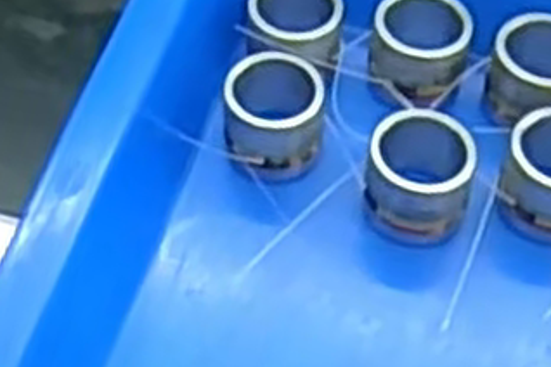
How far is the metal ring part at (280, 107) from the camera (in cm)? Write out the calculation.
Endpoints: (275, 50), (276, 179)
Real size ≈ 3.3 cm
Size in the image = √((276 - 275)² + (179 - 50)²) = 129 px
Focal length ≈ 1240 px
Depth = focal length · real size / size in the image = 1240 · 3.3 / 129 = 31.7 cm
